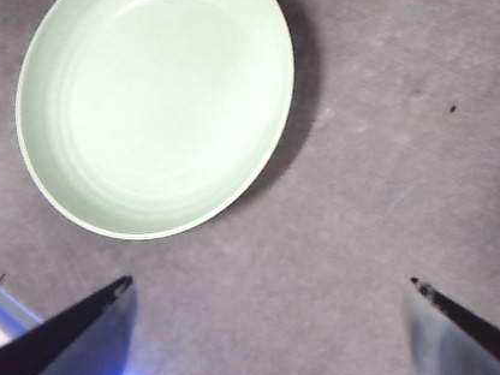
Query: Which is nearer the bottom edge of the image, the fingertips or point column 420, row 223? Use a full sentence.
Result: The fingertips are closer to the bottom edge than point column 420, row 223.
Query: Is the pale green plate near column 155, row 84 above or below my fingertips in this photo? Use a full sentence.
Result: The pale green plate near column 155, row 84 appears above the fingertips in the photo.
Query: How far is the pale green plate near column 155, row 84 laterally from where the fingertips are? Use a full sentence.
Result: The off-center distance of the pale green plate near column 155, row 84 from the gripper centerline is 0.085 meters to the left.
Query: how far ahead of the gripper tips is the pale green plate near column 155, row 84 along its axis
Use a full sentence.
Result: The approach-axis offset between the TCP and the pale green plate near column 155, row 84 is 0.263 meters.
